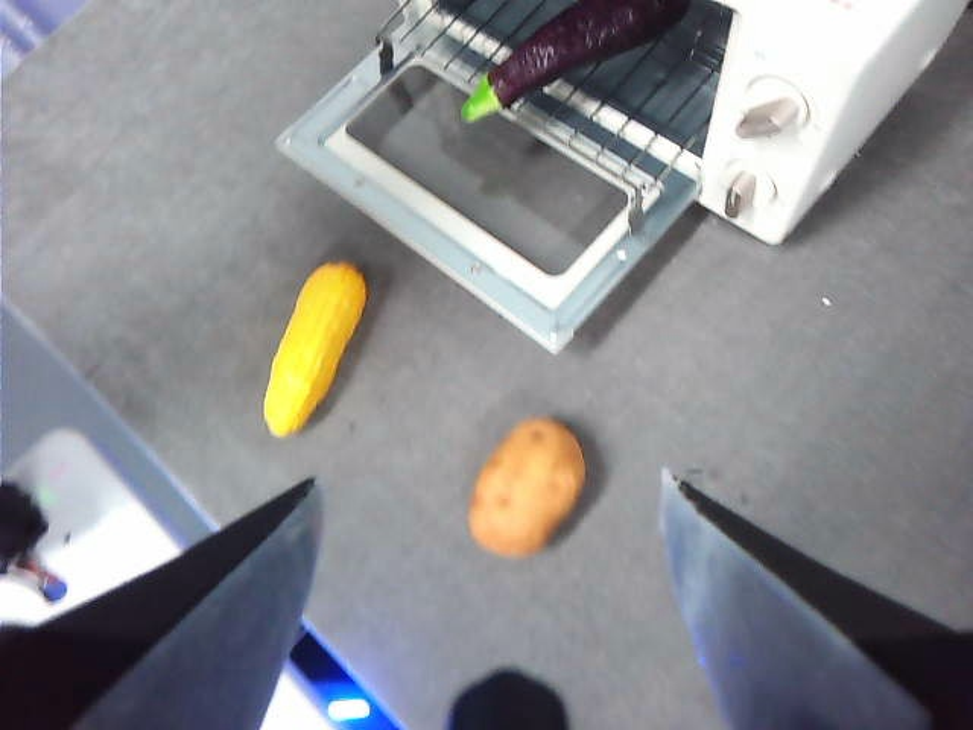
Input: What is the position of the yellow ribbed vegetable in centimeters, measured from the camera along the axes x forward, y right, z up?
Output: 49.0, -13.1, 1.2
Input: Give me the position of the eggplant, taking the gripper's closed fingertip point as the reference, in centimeters along the camera axes (x forward, y right, z up).
Output: 31.4, 5.2, 23.8
